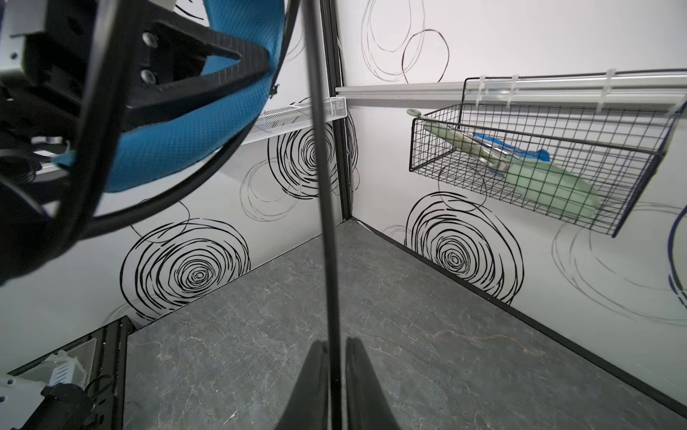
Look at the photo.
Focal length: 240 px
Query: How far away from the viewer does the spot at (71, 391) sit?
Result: 0.338 m
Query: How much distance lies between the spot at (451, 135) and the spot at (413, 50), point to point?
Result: 0.315 m
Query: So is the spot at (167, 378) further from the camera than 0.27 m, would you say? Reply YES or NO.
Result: YES
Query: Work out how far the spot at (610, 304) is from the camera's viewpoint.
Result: 0.419 m
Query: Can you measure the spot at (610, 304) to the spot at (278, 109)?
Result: 0.794 m
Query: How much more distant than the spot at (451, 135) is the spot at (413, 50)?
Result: 0.199 m
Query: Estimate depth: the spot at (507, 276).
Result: 0.551 m
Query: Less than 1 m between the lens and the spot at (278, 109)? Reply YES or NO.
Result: YES
